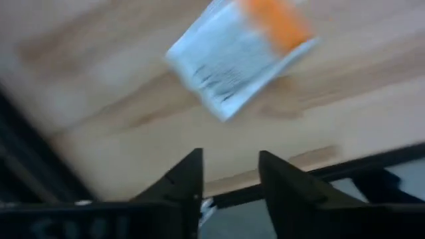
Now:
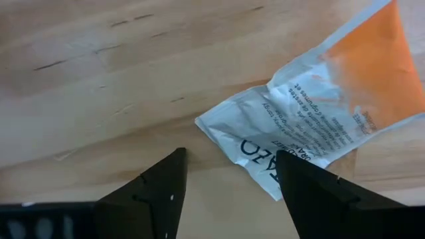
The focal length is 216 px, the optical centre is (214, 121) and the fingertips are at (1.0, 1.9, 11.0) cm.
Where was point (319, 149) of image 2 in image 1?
[246, 74]
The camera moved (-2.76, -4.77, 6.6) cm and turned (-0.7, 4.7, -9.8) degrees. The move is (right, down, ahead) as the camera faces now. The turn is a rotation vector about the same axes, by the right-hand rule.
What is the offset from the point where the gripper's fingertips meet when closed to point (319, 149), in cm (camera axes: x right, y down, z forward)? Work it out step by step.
Match in image 1: (246, 74)
Lens distortion: small
Corrected for the turn = (246, 74) rotated by (0.7, -4.7, 9.8) degrees = (236, 76)
Disparity in x = 236 − 319 = -83 px
Pixels from centre = 236 − 214 = 22 px
Depth = (focal length × move right − pixels from centre × move ahead) ÷ disparity = (216 × (-2.76) − 22 × 6.6) ÷ (-83) = (-596.16 − 145.2) ÷ (-83) = -741.36 ÷ (-83) = 8.9 cm
Right of the camera = (x − centre x) × depth ÷ focal length = (319 − 214) × 8.9 ÷ 216 = 4.3 cm
Down from the camera = (y − centre y) × depth ÷ focal length = (149 − 121) × 8.9 ÷ 216 = 1.2 cm
From the fingertips = (right, down, depth) − fingertips = (4.3, 1.2, 8.9) − (1.0, 1.9, 11.0) = (3.3, -0.7, -2.1) cm
Between the fingers? maybe
